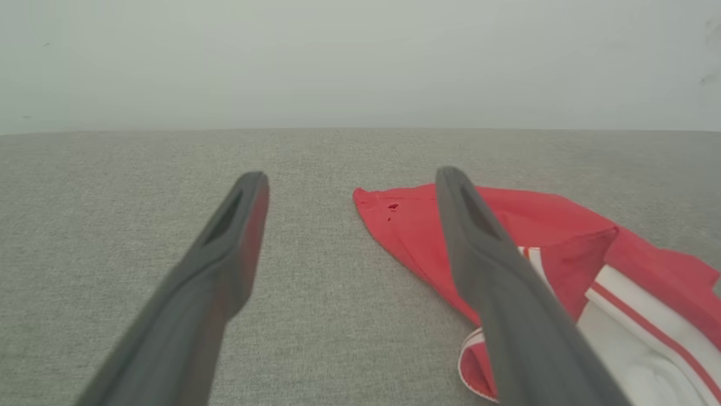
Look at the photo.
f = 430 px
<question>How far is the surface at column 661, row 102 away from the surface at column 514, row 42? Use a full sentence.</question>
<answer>Taking depth into account, the surface at column 661, row 102 and the surface at column 514, row 42 are 12.5 inches apart.</answer>
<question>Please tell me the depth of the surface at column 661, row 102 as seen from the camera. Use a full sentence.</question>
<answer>The estimated depth of the surface at column 661, row 102 from the camera is 27.7 inches.</answer>
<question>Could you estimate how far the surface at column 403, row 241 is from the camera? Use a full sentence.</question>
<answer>The surface at column 403, row 241 appears at a camera distance of 11.9 inches.</answer>
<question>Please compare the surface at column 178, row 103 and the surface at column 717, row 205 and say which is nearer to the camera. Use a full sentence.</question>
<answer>When the surface at column 178, row 103 and the surface at column 717, row 205 are compared by distance to the camera, the closer is the surface at column 717, row 205.</answer>
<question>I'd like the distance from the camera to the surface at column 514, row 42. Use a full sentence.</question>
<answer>The distance from the camera to the surface at column 514, row 42 comes out to 24.1 inches.</answer>
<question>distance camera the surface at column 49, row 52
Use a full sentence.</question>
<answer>From the viewpoint of this photo, the surface at column 49, row 52 is 22.1 inches away.</answer>
